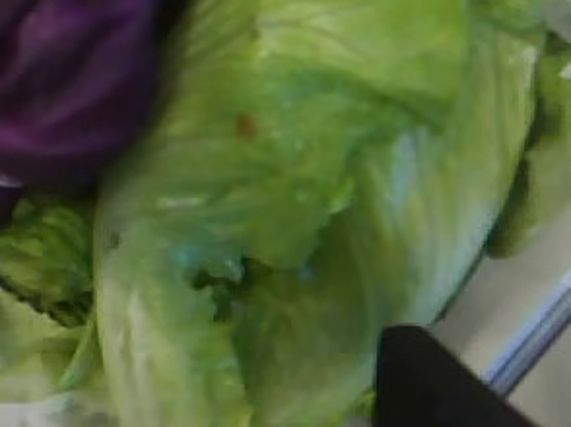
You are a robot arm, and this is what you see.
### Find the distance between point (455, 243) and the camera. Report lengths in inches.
It's roughly 6.5 inches from the lens.

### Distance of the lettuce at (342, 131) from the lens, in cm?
Close to 15.1 centimeters.

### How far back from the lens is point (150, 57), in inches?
About 6.0 inches from the camera.

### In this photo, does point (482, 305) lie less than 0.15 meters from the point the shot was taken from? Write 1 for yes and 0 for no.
0

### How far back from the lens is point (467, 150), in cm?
Maybe 16.1 centimeters.

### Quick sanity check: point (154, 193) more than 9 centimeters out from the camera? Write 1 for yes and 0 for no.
1

